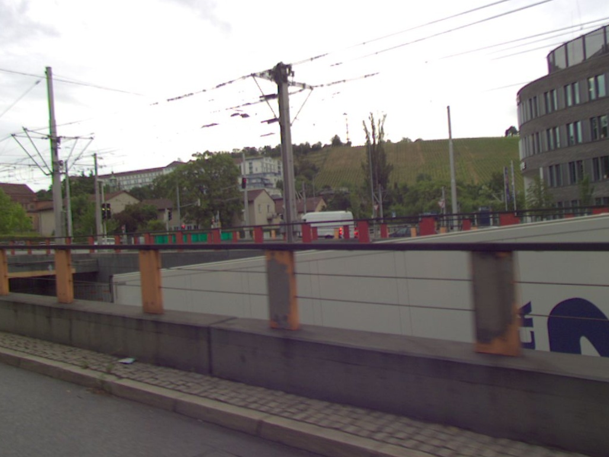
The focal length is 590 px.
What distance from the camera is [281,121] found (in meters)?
24.0

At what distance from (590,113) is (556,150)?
16.6ft

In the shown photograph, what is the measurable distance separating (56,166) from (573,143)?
149 ft

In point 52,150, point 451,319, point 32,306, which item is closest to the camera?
point 451,319

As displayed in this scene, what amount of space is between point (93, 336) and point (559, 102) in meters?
58.5

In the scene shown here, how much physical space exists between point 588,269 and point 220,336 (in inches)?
191

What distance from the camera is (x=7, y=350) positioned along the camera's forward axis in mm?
8620

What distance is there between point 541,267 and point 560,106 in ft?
190

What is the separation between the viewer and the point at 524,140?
63.8 meters

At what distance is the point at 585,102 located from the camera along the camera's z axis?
54642 millimetres

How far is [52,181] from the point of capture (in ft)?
121

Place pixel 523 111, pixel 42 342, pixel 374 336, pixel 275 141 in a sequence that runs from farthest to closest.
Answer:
pixel 523 111 → pixel 275 141 → pixel 42 342 → pixel 374 336

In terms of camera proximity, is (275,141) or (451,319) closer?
(451,319)

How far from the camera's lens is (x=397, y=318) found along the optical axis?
6.25m

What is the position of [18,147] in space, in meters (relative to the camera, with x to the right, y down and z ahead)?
(-17.33, -4.77, 35.91)

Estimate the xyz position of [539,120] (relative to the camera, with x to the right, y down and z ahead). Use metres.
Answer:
(23.99, -10.76, 60.08)

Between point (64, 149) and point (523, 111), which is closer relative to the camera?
point (64, 149)

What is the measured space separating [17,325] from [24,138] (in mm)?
30065

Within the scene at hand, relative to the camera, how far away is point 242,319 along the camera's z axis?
25.6ft

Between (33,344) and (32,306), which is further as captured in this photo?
(32,306)

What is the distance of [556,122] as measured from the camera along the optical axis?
5784cm

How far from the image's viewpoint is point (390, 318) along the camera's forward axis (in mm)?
6299

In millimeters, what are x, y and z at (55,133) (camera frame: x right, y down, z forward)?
(-15574, -5802, 37198)
